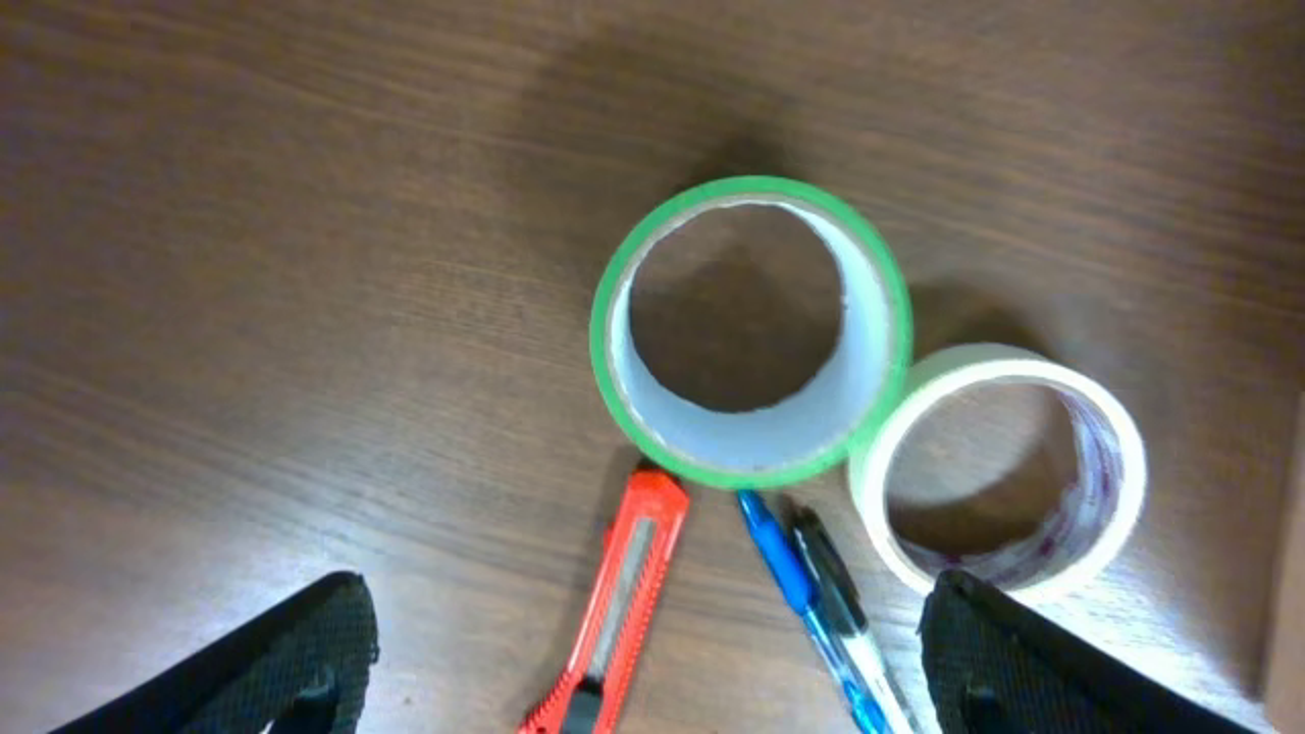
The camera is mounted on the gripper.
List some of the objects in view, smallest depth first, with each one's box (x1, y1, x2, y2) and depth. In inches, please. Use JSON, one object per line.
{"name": "green tape roll", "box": [589, 175, 911, 489], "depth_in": 8.0}
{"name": "white tape roll", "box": [848, 345, 1146, 604], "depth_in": 8.9}
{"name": "blue pen", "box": [738, 491, 891, 734], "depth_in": 9.7}
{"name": "black pen", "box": [791, 508, 914, 734], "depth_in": 9.8}
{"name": "red utility knife", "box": [518, 469, 689, 734], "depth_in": 10.6}

